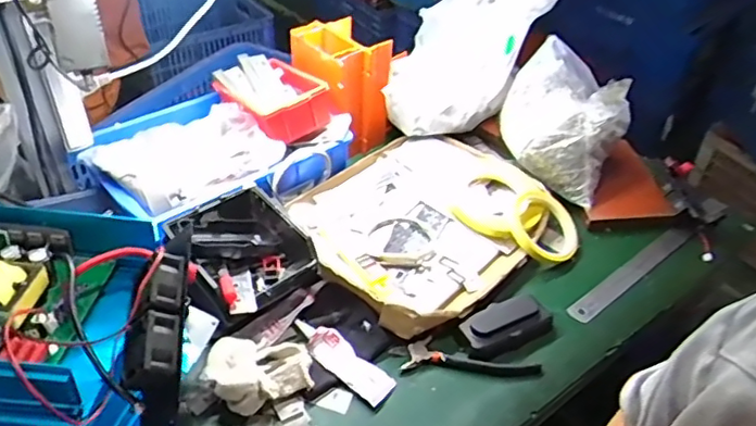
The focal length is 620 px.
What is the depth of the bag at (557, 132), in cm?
84.3
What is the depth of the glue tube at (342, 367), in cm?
63.6
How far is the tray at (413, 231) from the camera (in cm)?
78.2
